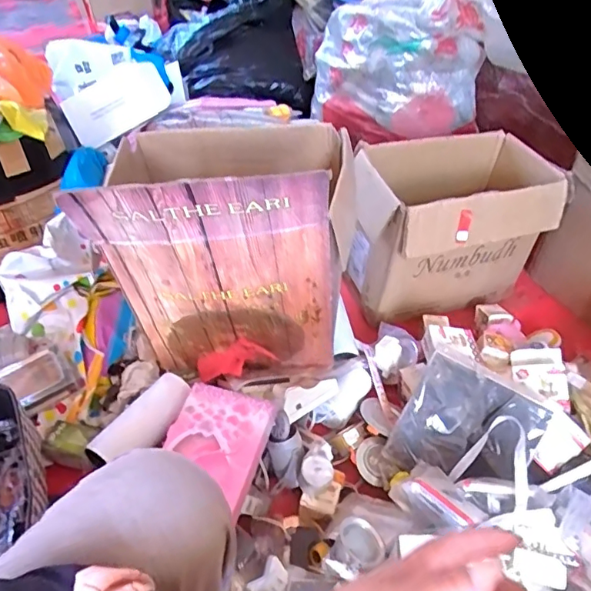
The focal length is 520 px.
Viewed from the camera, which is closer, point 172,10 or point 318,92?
point 318,92

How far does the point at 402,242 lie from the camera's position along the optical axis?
93.8cm

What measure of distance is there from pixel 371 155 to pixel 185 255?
519mm

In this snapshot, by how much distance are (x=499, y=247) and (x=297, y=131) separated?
50.9cm

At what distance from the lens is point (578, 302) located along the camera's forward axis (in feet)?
3.844

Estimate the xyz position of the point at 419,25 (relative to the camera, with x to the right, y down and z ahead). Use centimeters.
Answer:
(27.0, -58.7, 112.9)

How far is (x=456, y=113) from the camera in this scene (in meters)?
1.312

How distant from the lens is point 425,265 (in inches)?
40.02

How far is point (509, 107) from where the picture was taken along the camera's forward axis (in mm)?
1487

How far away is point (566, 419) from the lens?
0.768 metres

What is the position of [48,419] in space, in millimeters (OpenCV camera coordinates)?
(-430, 216, 908)

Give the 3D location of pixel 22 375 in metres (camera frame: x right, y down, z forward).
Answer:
(-0.498, 0.147, 0.949)

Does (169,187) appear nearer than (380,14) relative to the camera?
Yes

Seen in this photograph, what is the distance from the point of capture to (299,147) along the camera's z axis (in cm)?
81.5

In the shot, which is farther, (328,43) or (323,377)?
(328,43)

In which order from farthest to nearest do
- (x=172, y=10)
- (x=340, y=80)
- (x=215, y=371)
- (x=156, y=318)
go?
(x=172, y=10) > (x=340, y=80) > (x=215, y=371) > (x=156, y=318)

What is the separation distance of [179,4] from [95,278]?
1.404 metres

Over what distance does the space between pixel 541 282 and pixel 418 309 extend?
33.9cm

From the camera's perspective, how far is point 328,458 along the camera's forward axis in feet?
2.714

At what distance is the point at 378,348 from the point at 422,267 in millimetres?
189

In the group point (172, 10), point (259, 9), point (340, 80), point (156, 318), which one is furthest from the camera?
point (172, 10)

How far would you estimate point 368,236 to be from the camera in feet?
3.511

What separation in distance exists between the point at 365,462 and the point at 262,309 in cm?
31.7
